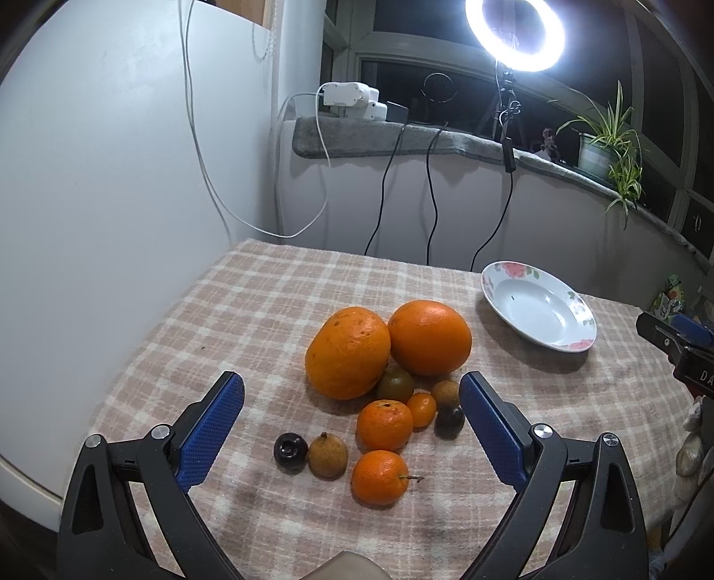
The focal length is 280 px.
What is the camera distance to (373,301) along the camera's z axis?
31.3cm

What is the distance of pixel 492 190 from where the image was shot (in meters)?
0.461

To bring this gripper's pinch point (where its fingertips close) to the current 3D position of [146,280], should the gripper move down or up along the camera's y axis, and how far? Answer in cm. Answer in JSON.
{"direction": "up", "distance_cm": 5.2}

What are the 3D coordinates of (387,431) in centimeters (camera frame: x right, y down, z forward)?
(2.3, 8.5, 15.8)

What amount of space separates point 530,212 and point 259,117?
563 mm

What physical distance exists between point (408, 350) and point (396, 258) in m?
0.408

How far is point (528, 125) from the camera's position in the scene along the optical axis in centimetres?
86.0

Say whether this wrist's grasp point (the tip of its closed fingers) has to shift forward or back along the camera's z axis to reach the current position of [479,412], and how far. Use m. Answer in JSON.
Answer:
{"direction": "back", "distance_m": 0.043}

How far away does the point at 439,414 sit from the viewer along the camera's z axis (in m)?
0.188

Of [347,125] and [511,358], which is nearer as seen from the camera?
[511,358]

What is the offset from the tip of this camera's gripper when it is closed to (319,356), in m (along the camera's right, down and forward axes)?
(-0.021, 0.006, 0.054)

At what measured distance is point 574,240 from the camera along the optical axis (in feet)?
1.541

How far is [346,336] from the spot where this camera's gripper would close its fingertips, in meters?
0.054

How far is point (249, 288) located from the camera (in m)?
0.320

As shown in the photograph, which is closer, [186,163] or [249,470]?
[249,470]

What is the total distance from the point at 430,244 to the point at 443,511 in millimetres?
505

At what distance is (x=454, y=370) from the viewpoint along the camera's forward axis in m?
0.215

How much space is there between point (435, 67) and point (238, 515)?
1.415 metres

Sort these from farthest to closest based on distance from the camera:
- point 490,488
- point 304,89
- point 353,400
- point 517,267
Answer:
point 304,89 > point 517,267 > point 353,400 > point 490,488

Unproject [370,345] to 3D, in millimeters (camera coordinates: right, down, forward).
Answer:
(13, 33, 183)

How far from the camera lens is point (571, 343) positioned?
240mm

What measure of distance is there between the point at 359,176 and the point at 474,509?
1.738ft

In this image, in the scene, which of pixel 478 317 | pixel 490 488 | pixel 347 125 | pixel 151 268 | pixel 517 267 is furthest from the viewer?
pixel 347 125

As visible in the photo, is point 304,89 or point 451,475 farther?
point 304,89

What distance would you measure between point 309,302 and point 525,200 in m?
0.474

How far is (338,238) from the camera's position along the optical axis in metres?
0.583

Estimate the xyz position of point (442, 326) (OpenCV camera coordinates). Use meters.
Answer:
(0.071, 0.023, 0.204)
